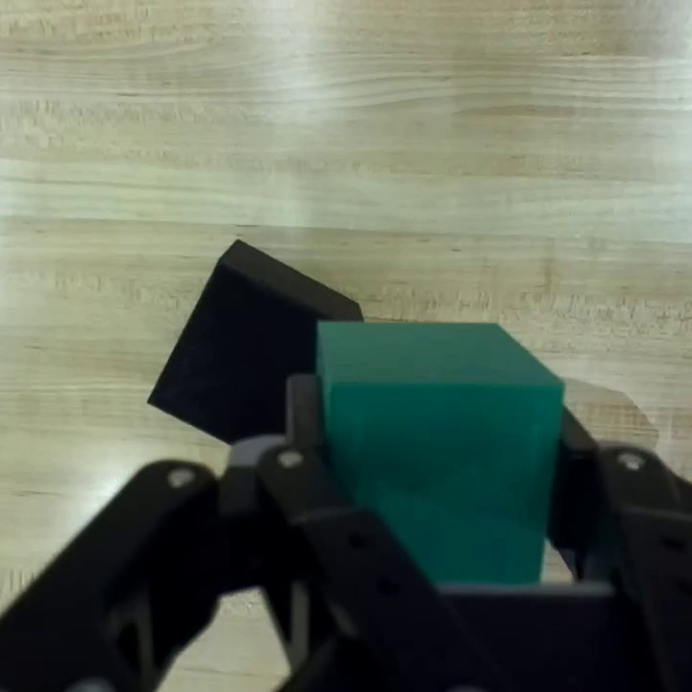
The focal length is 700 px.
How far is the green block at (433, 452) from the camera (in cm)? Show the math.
Real size ≈ 4.5 cm
Endpoints: (328, 451), (555, 454)
Size in pixels = sqrt((555 - 328)^2 + (454 - 451)^2) = 227 px
Distance = focal length * real size / size in pixels = 700 * 4.5 / 227 = 13.9 cm
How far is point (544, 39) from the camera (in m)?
0.30
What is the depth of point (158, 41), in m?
0.31
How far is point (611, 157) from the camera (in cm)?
31.4
